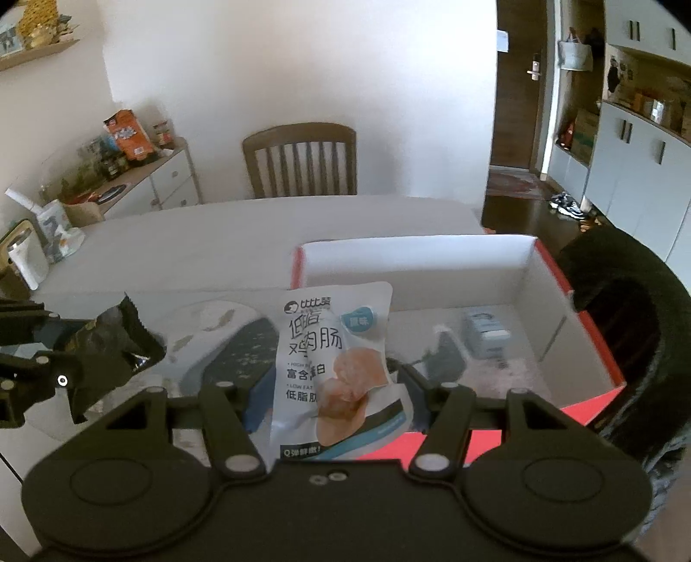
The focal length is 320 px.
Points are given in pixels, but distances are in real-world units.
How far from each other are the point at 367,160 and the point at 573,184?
2.005 metres

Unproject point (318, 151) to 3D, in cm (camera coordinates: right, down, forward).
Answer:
(-7.9, -56.1, 116.2)

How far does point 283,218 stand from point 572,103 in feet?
9.333

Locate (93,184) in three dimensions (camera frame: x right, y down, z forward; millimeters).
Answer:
(-941, -425, 913)

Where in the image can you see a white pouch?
[336,368]

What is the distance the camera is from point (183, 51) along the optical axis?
35.01 inches

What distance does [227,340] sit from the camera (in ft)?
1.288

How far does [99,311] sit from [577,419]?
67.6 cm

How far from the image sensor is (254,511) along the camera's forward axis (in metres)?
0.042

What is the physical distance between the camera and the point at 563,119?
197.9 cm

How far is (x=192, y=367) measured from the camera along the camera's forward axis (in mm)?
362

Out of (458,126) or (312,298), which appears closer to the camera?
(312,298)

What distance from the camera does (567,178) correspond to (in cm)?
208.5

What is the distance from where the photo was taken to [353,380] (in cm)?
14.2

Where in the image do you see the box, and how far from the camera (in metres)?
(543,276), 0.307 metres

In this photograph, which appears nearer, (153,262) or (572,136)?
(153,262)

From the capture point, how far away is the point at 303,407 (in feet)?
0.458

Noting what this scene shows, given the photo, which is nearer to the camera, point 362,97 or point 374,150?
point 362,97

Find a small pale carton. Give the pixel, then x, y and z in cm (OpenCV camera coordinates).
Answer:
[486,335], at (14.3, 3.9, 28.9)

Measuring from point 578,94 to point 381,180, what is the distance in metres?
2.237
